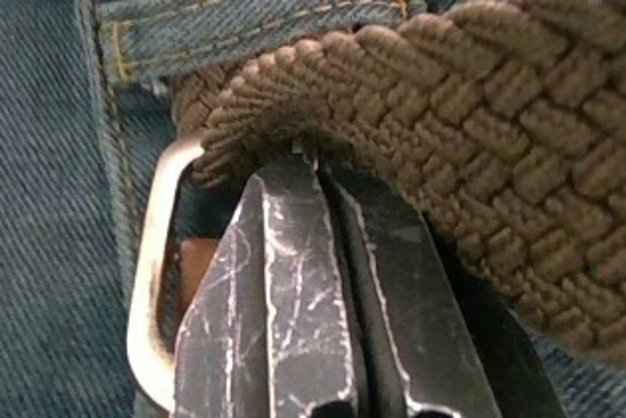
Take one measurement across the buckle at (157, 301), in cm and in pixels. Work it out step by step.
Physical size ≈ 3.3 cm
Endpoints: (147, 396), (174, 145)
Apparent size = √((174 − 147)² + (396 − 145)²) = 252 px
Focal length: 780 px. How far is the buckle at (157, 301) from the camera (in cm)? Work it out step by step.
Distance = focal length × physical size / apparent size = 780 × 3.3 / 252 = 10.2 cm
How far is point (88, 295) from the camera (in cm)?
11.1
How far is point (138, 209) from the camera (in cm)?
11.4
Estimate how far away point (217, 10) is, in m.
0.113
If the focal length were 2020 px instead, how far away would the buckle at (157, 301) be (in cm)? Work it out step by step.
Distance = focal length × physical size / apparent size = 2020 × 3.3 / 252 = 26.5 cm
